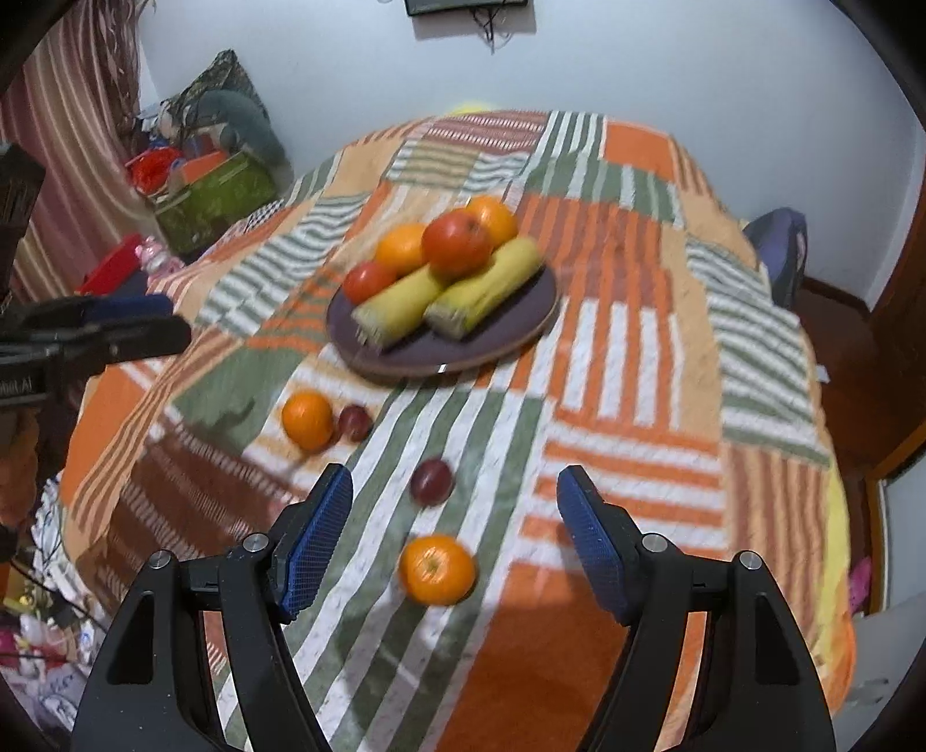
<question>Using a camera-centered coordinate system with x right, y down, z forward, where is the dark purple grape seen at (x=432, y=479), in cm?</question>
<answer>(-1.0, 4.9, 17.9)</answer>
